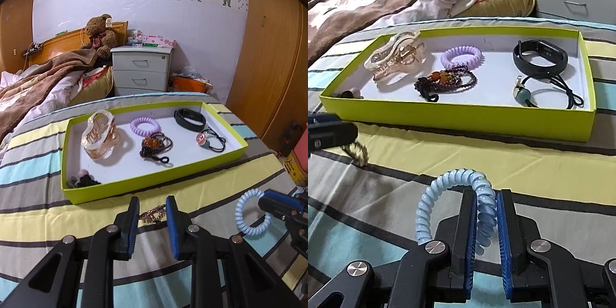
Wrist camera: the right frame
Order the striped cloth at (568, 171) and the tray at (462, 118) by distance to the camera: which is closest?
The striped cloth is closer to the camera.
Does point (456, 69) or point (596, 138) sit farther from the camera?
Looks like point (456, 69).
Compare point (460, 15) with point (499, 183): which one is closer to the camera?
Point (499, 183), it seems.
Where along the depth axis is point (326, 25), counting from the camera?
Close to 689 millimeters.
